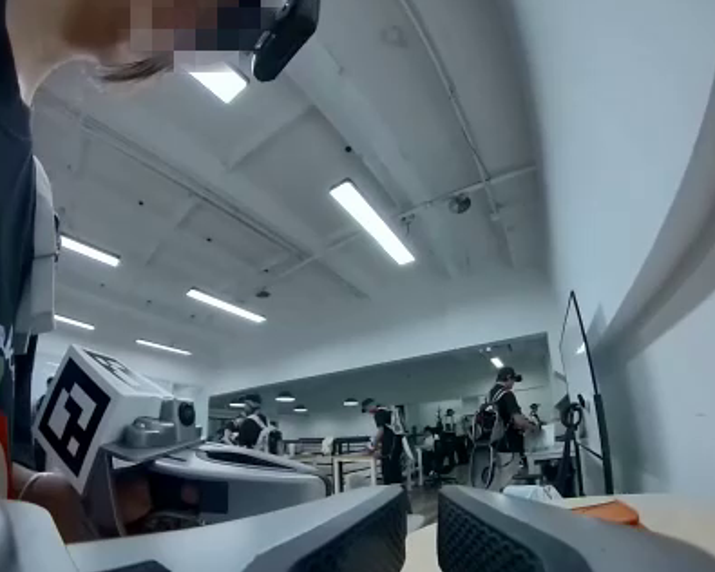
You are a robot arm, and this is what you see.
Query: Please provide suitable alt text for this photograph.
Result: Wide-angle view past two dark gripper pads into a white-ceilinged workspace where several people are standing.
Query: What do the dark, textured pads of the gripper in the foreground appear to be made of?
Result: Rubber or a rubber-like plastic.
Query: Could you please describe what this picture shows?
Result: The picture shows an indoor workspace seen from low down behind a gripper, with a person close by on the left, a cube bearing black-and-white markers, several people wearing backpacks or caps in the background, and long lights on the ceiling.
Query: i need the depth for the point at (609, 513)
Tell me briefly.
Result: Approximately 0.30m.
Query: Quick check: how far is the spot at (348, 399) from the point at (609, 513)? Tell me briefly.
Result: About 5.31m, straight-line.
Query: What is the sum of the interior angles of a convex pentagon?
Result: The interior angles of a convex pentagon add up to 540 degrees.
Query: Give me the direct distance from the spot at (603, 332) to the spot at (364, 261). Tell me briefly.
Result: Roughly 3.27m.
